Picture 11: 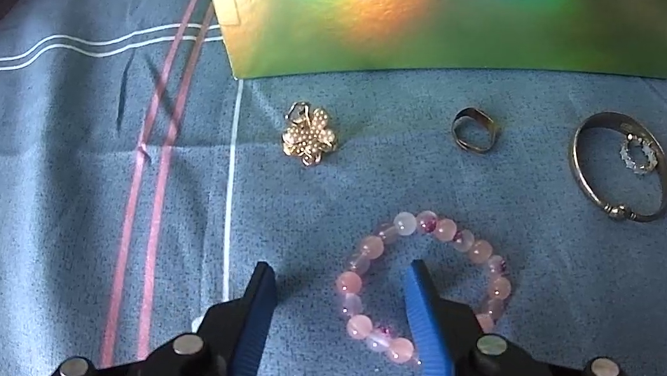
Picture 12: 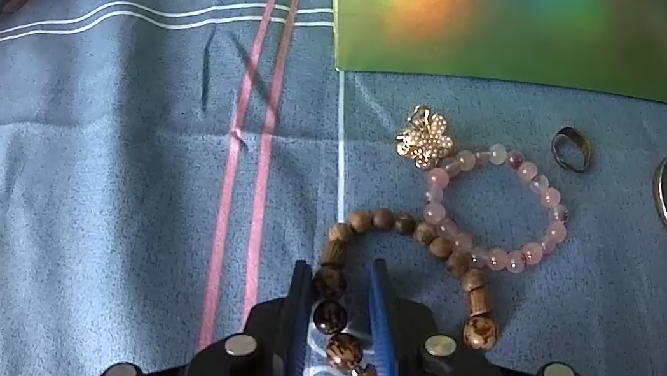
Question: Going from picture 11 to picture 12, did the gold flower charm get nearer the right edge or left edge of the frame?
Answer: Right edge

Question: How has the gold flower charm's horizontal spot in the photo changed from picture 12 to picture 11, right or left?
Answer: Left

